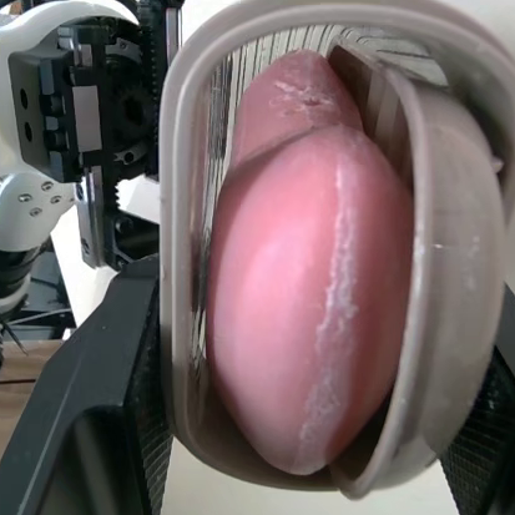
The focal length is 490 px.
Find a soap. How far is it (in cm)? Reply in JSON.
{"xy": [308, 311], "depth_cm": 5.4}
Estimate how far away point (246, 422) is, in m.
0.062
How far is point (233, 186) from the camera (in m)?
0.064
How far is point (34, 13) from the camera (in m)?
0.168
